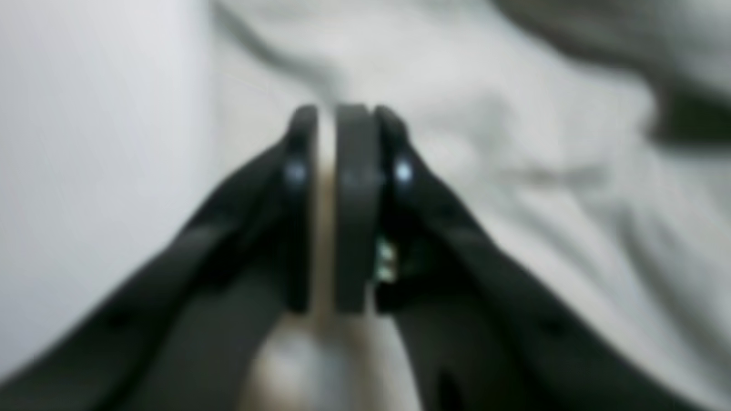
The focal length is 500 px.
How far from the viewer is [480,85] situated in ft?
0.527

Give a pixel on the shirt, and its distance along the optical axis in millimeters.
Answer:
(517, 62), 163 millimeters

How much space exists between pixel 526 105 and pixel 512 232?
0.042m

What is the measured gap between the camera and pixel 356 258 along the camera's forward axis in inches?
4.02

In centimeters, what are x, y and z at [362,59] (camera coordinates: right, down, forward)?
(-0.1, -4.7, 15.5)

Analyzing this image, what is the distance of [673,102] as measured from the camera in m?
0.170

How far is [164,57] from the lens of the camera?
0.473ft

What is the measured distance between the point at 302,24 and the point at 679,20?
0.127 meters

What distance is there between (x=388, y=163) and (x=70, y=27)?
4.35 inches

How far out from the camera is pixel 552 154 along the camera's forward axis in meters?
0.165

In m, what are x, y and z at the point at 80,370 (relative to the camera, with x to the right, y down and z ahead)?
(-0.032, 0.018, 0.054)

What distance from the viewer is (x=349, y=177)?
0.098 metres

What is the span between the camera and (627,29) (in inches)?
6.57

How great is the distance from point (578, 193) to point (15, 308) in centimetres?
17.9

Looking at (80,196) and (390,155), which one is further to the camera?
(80,196)

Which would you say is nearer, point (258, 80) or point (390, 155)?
point (390, 155)

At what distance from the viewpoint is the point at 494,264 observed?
3.04 inches
